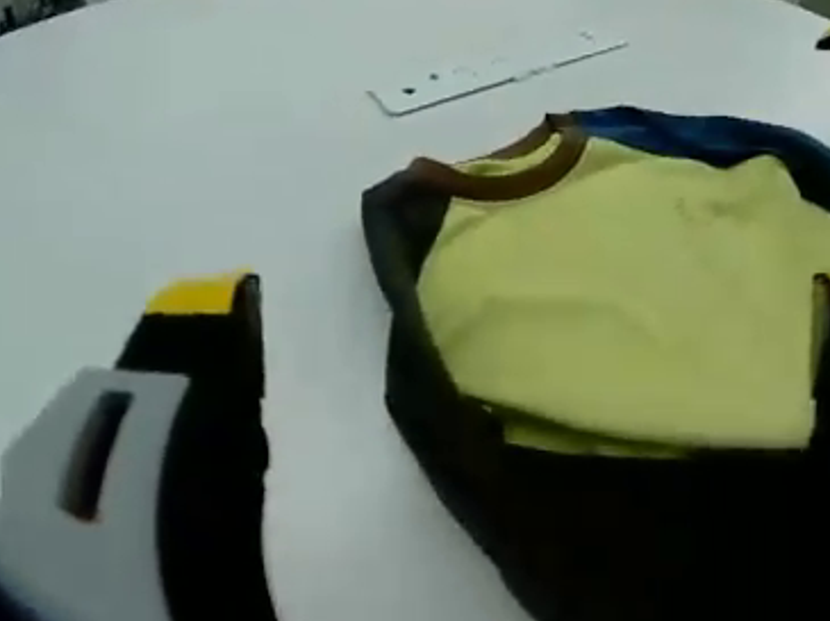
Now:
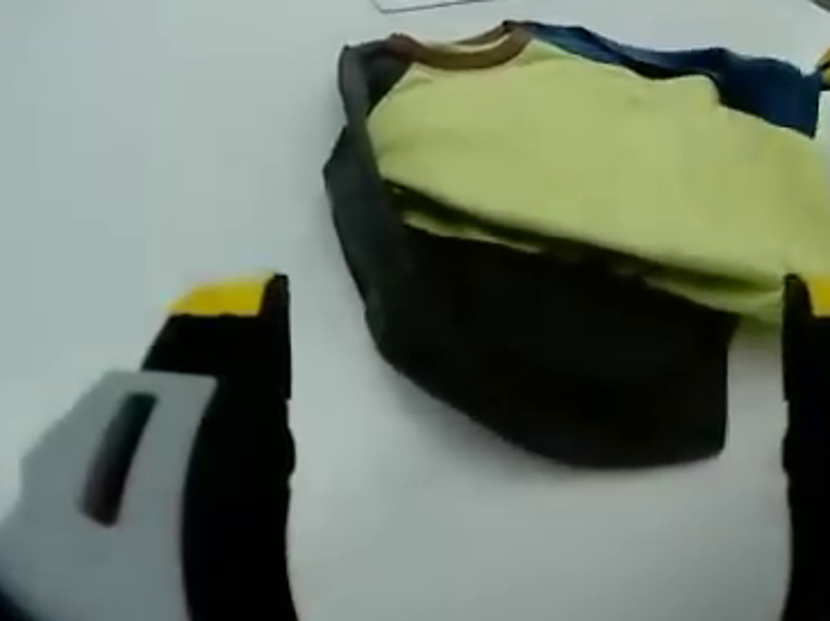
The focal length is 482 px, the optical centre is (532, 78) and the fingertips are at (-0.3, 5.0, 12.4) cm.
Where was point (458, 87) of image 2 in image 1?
[515, 225]
